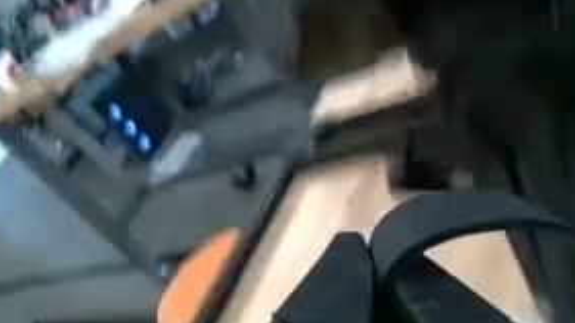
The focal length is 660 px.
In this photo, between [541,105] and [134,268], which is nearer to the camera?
[541,105]

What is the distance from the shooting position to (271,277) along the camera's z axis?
2.309 feet

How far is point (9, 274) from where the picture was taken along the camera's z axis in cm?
396.1

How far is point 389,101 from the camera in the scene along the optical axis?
801 mm

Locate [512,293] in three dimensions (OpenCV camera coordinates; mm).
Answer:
(167, 98, 485)

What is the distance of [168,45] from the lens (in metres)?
2.502

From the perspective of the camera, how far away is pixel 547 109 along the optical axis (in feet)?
0.512

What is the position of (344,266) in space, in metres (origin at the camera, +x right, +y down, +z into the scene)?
(0.008, 0.014, 0.091)

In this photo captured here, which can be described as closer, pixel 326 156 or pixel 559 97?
pixel 559 97

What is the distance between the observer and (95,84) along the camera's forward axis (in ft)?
12.360

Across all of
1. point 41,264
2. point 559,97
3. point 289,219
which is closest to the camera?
point 559,97

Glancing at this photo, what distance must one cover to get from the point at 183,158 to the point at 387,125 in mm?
1750

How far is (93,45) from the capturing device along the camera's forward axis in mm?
1513

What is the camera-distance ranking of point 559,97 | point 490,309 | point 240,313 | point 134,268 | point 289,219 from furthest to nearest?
1. point 134,268
2. point 289,219
3. point 240,313
4. point 559,97
5. point 490,309

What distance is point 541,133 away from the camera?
156 mm

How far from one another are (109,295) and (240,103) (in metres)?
1.085

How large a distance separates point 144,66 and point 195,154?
516mm

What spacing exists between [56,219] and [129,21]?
3.070 m

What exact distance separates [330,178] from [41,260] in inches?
134.19

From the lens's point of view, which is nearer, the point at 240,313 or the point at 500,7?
the point at 500,7

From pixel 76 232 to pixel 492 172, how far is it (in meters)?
3.856

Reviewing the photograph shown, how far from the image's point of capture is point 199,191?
10.007 ft

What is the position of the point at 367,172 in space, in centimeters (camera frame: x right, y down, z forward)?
(9.0, 1.3, 73.7)
